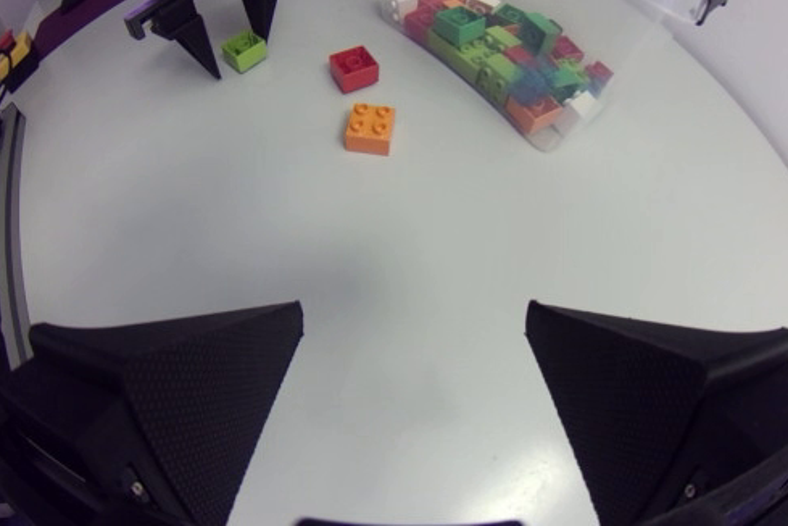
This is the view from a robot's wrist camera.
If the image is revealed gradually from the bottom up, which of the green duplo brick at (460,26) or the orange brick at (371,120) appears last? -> the green duplo brick
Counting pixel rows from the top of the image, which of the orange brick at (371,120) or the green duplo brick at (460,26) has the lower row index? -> the green duplo brick
